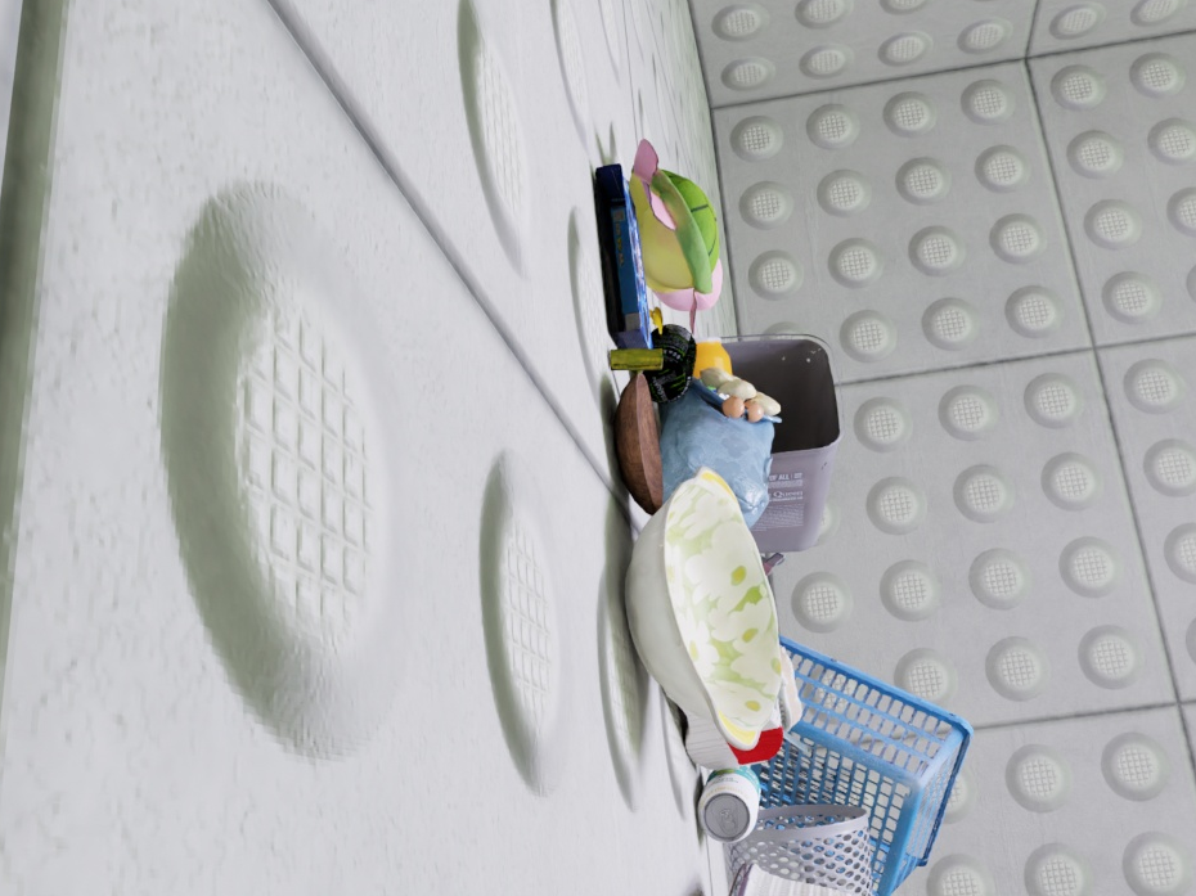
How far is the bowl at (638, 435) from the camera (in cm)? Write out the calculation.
Endpoints: (637, 374), (646, 513)
Actual span ≈ 10.8 cm
Span in the image = sqrt((646 - 637)^2 + (513 - 374)^2) = 139 px
Focal length ≈ 1180 px
Depth = focal length * actual span / span in the image = 1180 * 10.8 / 139 = 91.7 cm
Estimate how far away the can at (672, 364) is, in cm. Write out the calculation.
Endpoints: (673, 324), (661, 404)
Actual span ≈ 7.6 cm
Span in the image = sqrt((673 - 661)^2 + (404 - 324)^2) = 81 px
Depth = focal length * actual span / span in the image = 1180 * 7.6 / 81 = 110.7 cm
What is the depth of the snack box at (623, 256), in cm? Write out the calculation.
Endpoints: (604, 165), (634, 349)
Actual span ≈ 15.9 cm
Span in the image = sqrt((634 - 604)^2 + (349 - 165)^2) = 186 px
Depth = focal length * actual span / span in the image = 1180 * 15.9 / 186 = 100.9 cm
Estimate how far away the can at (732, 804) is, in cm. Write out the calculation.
Endpoints: (730, 769), (729, 842)
Actual span ≈ 6.9 cm
Span in the image = sqrt((730 - 729)^2 + (842 - 769)^2) = 73 px
Depth = focal length * actual span / span in the image = 1180 * 6.9 / 73 = 111.5 cm
